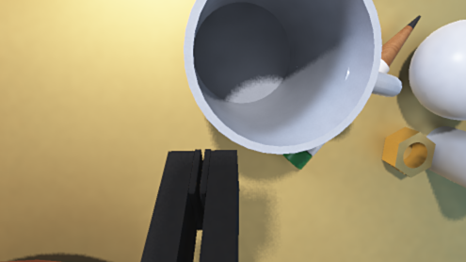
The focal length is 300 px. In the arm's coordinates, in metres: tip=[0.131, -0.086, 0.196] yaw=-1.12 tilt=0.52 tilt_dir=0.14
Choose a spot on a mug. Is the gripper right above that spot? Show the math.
Mug: at (284, 48)
Spot straight below the gripper: (199, 105)
Error right in the picture: about 0.060 m
Error up in the picture: about 0.037 m
Picture right, in the arm's axes = (cos(yaw), sin(yaw)) = (cos(-1.12), sin(-1.12)) = (0.436, -0.900)
Picture up, in the arm's axes = (-sin(yaw), cos(yaw)) = (0.900, 0.436)
Move = error right * picture right + error up * picture up = 0.060 * (0.436, -0.900) + 0.037 * (0.900, 0.436) = (0.059, -0.038) m
New position = tip + move = (0.131, -0.086) + (0.059, -0.038) = (0.190, -0.124) m
Length of the move = sqrt(0.059^2 + (-0.038)^2) = 0.070 m
Lined up (within 0.02 m)? 0.070 >= 0.02, so no
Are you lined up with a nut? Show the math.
Nut: at (416, 155)
Spot straight below the gripper: (199, 105)
Error right in the picture: about 0.170 m
Error up in the picture: about -0.049 m
Picture right, in the arm's axes = (cos(yaw), sin(yaw)) = (cos(-1.12), sin(-1.12)) = (0.436, -0.900)
Picture up, in the arm's axes = (-sin(yaw), cos(yaw)) = (0.900, 0.436)
Move = error right * picture right + error up * picture up = 0.170 * (0.436, -0.900) + (-0.049) * (0.900, 0.436) = (0.030, -0.174) m
New position = tip + move = (0.131, -0.086) + (0.030, -0.174) = (0.161, -0.260) m
Length of the move = sqrt(0.030^2 + (-0.174)^2) = 0.177 m
Lined up (within 0.02 m)? 0.177 >= 0.02, so no
